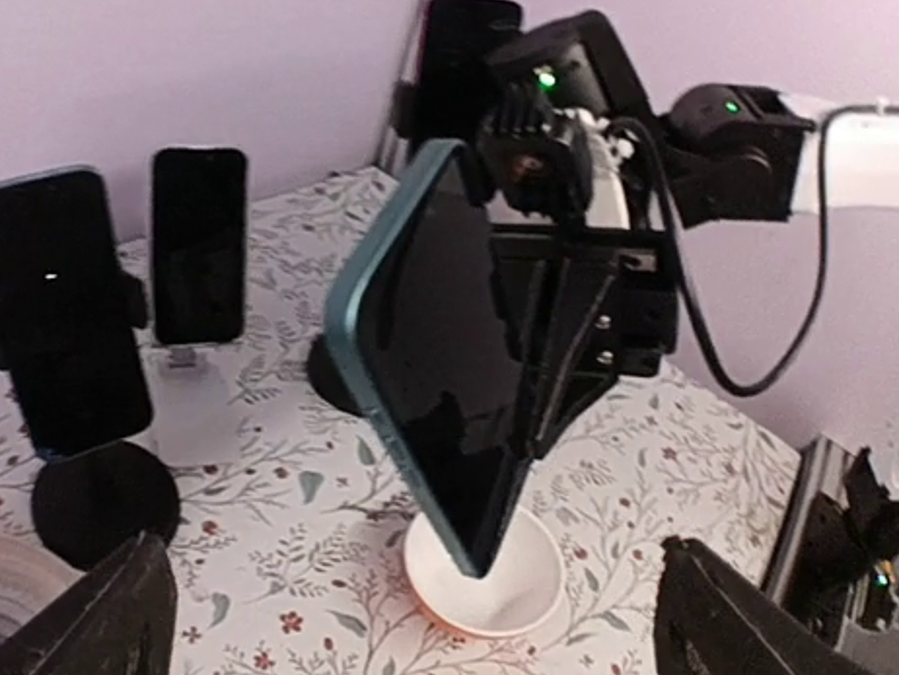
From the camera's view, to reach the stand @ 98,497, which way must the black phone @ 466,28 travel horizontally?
left
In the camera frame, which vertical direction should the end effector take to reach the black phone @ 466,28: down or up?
up
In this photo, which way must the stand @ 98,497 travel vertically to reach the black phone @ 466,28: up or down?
up
